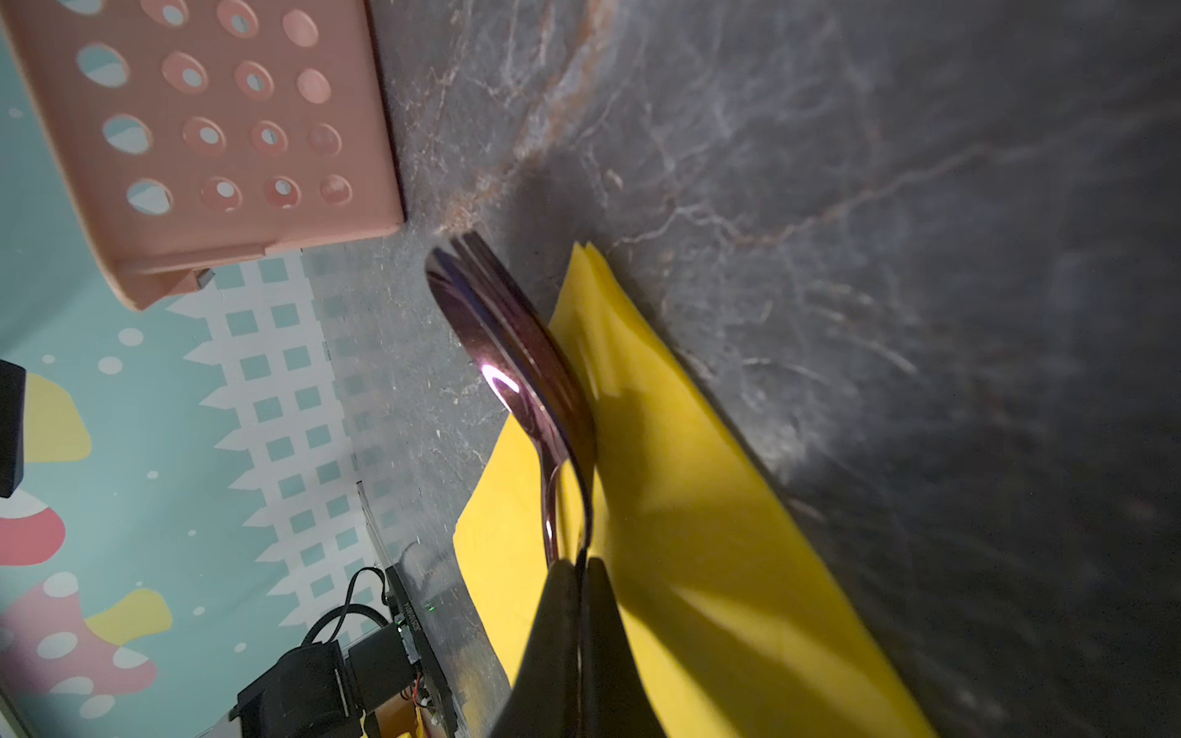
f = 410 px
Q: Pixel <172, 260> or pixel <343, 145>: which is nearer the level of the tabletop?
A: pixel <343, 145>
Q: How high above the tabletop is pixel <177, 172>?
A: 62 mm
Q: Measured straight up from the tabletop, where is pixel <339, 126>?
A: 18 mm
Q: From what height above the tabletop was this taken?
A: 53 mm
